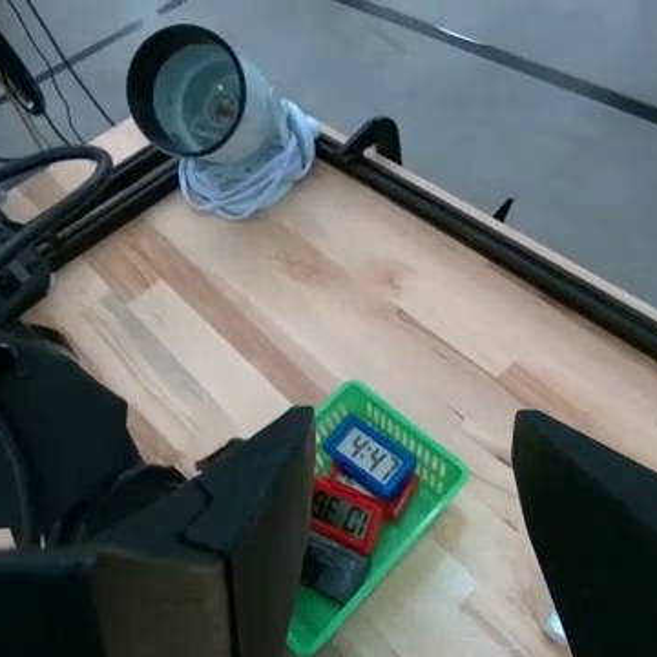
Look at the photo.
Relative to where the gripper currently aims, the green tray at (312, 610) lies 4.4 cm to the left and 26.3 cm down.
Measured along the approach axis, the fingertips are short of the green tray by 21.5 cm.
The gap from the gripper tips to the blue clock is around 33.1 cm.
